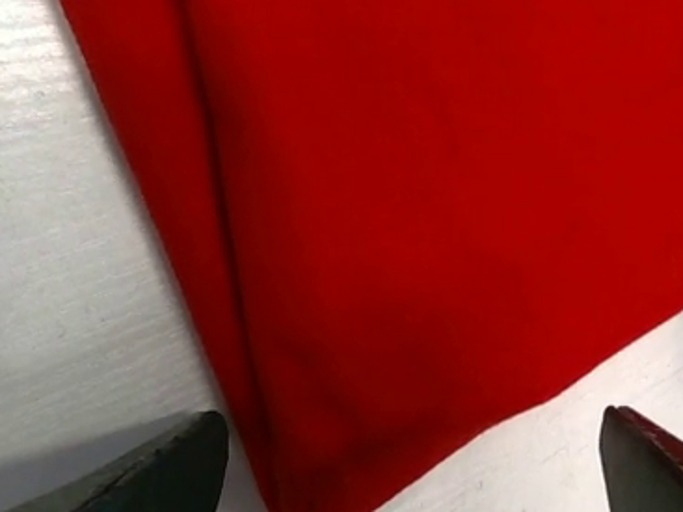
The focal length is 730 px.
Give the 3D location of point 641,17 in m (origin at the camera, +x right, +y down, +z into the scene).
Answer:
(0.087, -0.070, 0.204)

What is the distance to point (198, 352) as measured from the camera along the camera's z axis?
0.494ft

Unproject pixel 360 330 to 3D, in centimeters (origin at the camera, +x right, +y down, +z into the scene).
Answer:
(0.4, 1.6, 15.9)

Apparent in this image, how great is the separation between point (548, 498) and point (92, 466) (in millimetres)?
138

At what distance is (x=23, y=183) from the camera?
132mm

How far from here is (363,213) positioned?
15.9cm

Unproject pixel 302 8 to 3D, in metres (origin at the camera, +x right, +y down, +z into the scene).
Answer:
(-0.007, -0.049, 0.149)

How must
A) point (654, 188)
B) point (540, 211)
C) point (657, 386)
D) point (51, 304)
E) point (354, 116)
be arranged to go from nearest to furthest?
point (51, 304) → point (354, 116) → point (540, 211) → point (654, 188) → point (657, 386)

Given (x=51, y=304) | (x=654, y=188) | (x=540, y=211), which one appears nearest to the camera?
(x=51, y=304)

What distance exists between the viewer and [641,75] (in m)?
0.207

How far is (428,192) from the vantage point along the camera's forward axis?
16.8 cm

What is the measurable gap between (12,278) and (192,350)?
3.5 cm

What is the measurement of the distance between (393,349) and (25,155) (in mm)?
82

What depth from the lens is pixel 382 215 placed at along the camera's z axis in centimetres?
16.1

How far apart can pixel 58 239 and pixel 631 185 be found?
0.512 feet

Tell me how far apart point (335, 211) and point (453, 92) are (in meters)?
0.043

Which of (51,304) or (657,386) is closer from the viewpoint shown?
(51,304)

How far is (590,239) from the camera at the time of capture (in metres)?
0.202

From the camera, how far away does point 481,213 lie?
0.178 meters

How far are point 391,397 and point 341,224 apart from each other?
0.137 feet

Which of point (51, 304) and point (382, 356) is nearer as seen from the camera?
point (51, 304)

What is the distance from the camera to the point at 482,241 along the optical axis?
0.586ft

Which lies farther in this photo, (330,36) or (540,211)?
(540,211)
